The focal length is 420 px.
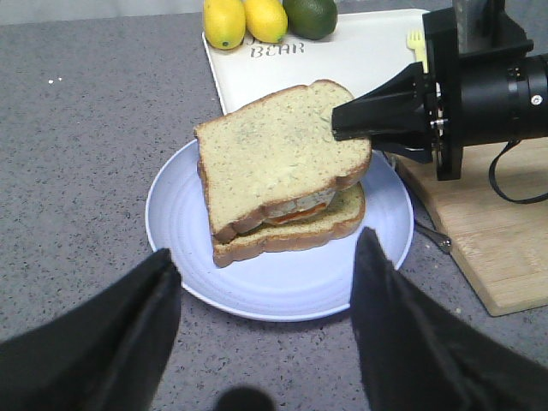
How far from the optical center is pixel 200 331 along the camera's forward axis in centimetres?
30.7

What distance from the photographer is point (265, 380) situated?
28.3 cm

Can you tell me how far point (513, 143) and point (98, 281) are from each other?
1.124 feet

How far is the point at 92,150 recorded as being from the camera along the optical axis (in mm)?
444

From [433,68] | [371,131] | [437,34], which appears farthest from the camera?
[371,131]

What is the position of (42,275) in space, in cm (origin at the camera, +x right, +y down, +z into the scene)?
(-18.4, 7.0, 33.5)

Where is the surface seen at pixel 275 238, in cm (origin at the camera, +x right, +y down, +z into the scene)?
(0.0, 4.2, 33.9)

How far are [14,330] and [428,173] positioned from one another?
369mm

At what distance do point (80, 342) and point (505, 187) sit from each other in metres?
0.408

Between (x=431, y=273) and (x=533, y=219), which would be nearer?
(x=431, y=273)

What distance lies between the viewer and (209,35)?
22.64 inches

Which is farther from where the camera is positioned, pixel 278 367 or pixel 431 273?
pixel 431 273

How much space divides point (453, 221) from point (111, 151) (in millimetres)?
341

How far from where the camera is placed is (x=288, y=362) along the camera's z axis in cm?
29.2

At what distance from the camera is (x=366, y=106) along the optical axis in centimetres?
31.6

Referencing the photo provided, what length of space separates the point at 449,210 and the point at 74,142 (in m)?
0.383

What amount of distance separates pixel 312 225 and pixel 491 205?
166 mm

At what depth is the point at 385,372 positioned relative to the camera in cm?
9.4

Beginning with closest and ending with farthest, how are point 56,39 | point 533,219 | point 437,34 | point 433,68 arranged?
1. point 437,34
2. point 433,68
3. point 533,219
4. point 56,39

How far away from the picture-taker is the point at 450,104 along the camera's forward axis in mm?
276

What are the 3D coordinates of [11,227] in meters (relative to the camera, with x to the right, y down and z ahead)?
(-0.229, 0.036, 0.369)

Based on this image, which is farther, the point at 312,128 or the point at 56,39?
the point at 56,39

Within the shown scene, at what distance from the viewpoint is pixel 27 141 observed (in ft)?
1.476
